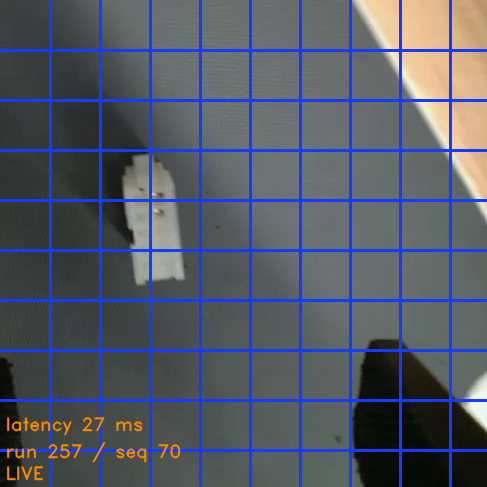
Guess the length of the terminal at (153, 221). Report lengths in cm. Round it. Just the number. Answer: 3
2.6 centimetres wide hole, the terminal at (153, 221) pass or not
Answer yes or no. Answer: yes
